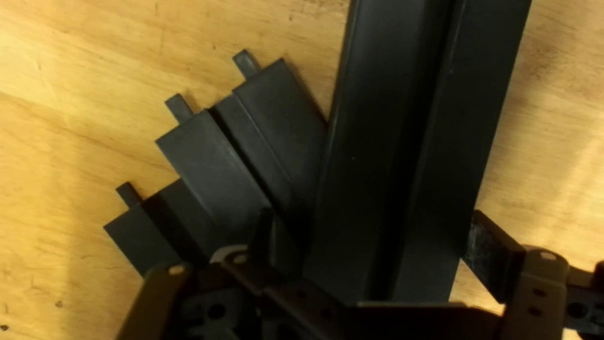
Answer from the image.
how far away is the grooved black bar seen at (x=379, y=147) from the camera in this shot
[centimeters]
14.8
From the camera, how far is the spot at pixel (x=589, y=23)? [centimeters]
14.7
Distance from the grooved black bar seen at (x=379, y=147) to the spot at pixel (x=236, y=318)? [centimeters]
8.4
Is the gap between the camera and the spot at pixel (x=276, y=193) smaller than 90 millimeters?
no
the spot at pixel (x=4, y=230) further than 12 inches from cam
no
